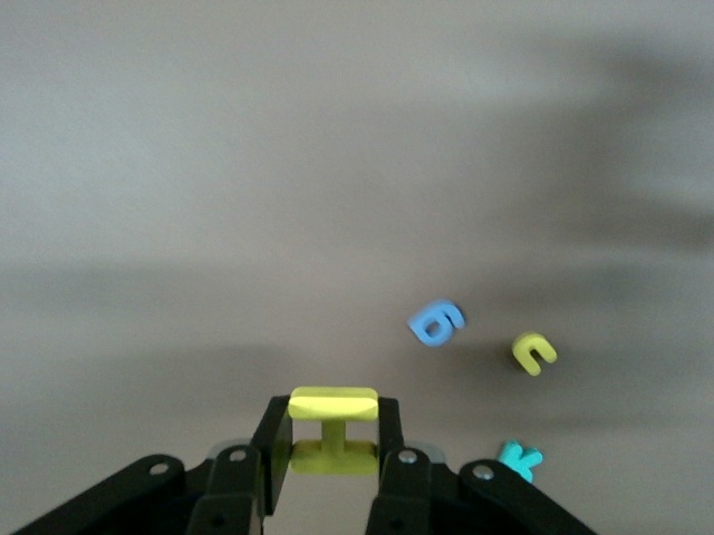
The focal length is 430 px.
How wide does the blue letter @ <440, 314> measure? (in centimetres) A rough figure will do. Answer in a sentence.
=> Width-wise, the blue letter @ <440, 314> comes in at 3 cm.
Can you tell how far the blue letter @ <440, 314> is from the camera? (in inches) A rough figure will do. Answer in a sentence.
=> The depth of the blue letter @ <440, 314> is 11 in.
